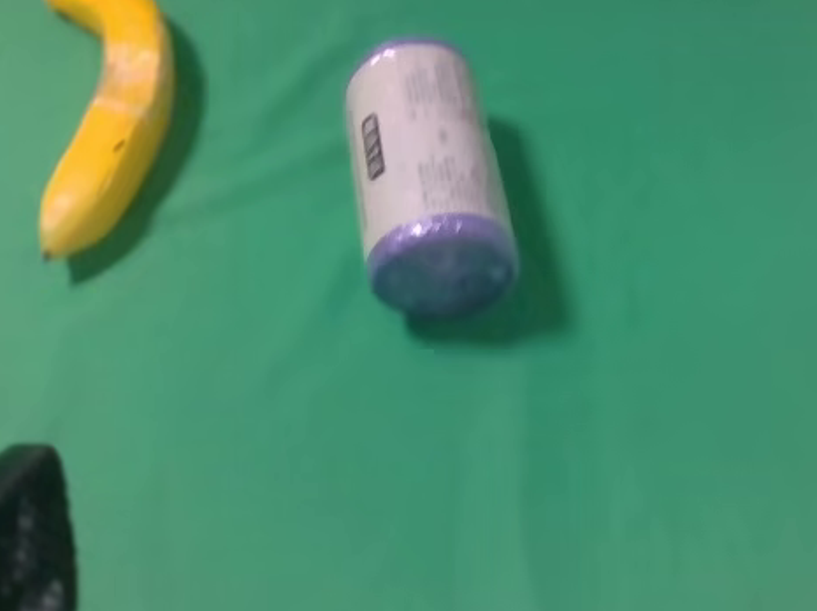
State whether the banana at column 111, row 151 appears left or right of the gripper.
Left
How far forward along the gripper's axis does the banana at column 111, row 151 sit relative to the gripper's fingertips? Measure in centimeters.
36.6 cm
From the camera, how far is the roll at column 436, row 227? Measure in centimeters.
41.6 cm
